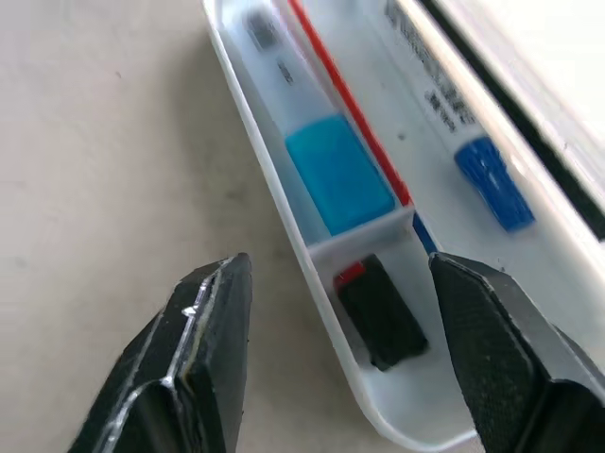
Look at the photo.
Operator: Distance from the light-blue cap at (336, 184) to the point at (152, 237)?
Robot: 0.075 m
Operator: Can you tell how far the light-blue cap at (336, 184) is from the camera?
Robot: 0.127 m
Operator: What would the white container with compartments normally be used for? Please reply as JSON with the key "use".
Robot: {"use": "keeping small items sorted and stored"}
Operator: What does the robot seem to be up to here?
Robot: Handling items in an organizer tray
Operator: Give me the range from the camera to the point at (453, 359).
Robot: 0.088 m
Operator: Out of the point at (539, 133) and the point at (84, 244), which one is the farther away?
Robot: the point at (84, 244)
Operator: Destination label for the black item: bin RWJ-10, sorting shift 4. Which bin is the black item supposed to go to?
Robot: The black item should go to bin RWJ-10.
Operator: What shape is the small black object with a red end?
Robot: It is a small rectangular block.
